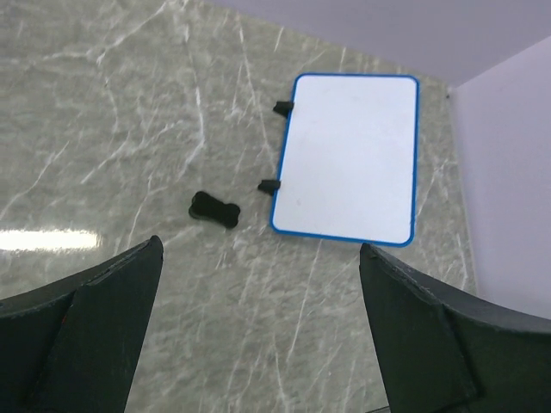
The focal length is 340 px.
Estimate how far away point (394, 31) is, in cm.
67.6
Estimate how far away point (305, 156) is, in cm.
54.6
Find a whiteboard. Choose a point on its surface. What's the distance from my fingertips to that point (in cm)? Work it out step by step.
Where the fingertips would meet: at (260, 248), depth ≈ 14.9 cm
Whiteboard: at (349, 159), depth ≈ 53.0 cm
Ahead = object depth - fingertip depth = 53.0 - 14.9 = 38.1 cm
Right of the fingertips ≈ 12.4 cm
Down from the fingertips ≈ -9.5 cm
Straight-line distance = √(ahead² + right² + down²) = √(38.1² + 12.4² + (-9.5)²) = 41.2 cm
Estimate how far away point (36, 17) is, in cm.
44.6
